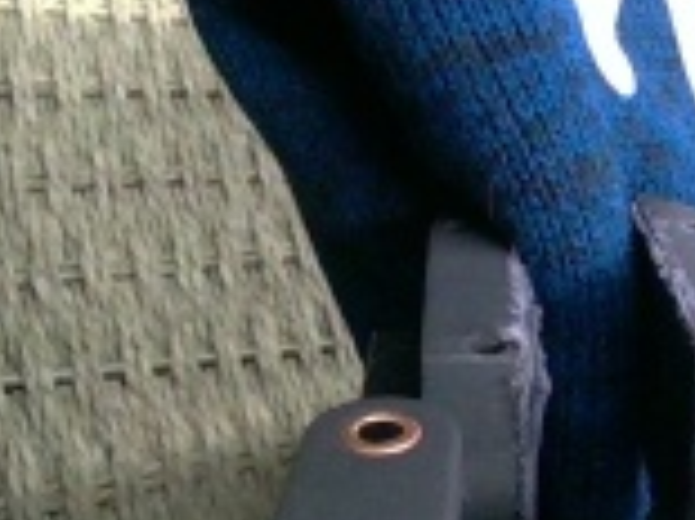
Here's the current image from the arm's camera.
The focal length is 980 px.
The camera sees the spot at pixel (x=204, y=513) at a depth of 23.1 centimetres.
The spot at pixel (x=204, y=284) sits 25.3 centimetres from the camera.
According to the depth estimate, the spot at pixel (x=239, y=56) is 11.3 centimetres from the camera.
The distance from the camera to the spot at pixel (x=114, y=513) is 22.5 centimetres.
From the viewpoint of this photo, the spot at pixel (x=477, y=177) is 9.2 centimetres away.
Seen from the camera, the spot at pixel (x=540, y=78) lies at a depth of 8.9 centimetres.
